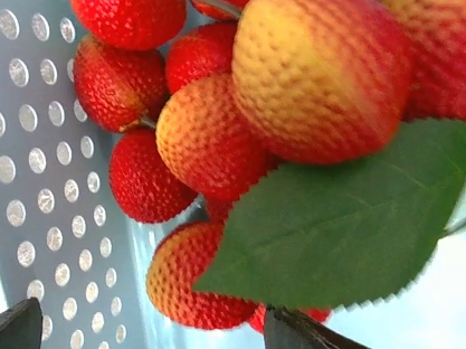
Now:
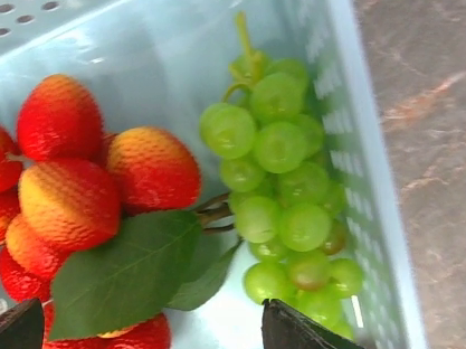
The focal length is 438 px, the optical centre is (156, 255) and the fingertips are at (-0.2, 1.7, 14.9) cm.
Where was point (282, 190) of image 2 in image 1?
out of view
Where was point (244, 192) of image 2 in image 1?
out of view
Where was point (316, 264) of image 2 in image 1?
out of view
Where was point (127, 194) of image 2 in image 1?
[417, 77]
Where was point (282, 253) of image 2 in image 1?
out of view
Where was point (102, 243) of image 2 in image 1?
[360, 158]
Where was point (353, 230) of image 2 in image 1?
out of view
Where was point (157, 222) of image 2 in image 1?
[446, 138]
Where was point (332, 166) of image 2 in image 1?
out of view
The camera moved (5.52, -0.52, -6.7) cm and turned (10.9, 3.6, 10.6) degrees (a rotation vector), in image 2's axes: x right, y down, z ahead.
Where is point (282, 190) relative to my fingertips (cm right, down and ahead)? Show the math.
Same point in image 1: out of view, so can't triangulate
Depth ≈ 17.1 cm
Right of the camera = (x − centre x) × depth / focal length = (282 − 156) × 17.1 / 438 = 4.9 cm
Down from the camera = (y − centre y) × depth / focal length = (190 − 255) × 17.1 / 438 = -2.5 cm
From the fingertips = (right, down, depth) − fingertips = (4.9, -2.5, 17.1) − (-0.2, 1.7, 14.9) = (5.1, -4.2, 2.2) cm
Between the fingers? no
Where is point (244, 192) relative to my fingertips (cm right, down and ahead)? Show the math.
Same point in image 1: out of view, so can't triangulate
Depth ≈ 17.9 cm
Right of the camera = (x − centre x) × depth / focal length = (244 − 156) × 17.9 / 438 = 3.6 cm
Down from the camera = (y − centre y) × depth / focal length = (192 − 255) × 17.9 / 438 = -2.6 cm
From the fingertips = (right, down, depth) − fingertips = (3.6, -2.6, 17.9) − (-0.2, 1.7, 14.9) = (3.8, -4.3, 3.0) cm
Between the fingers? no
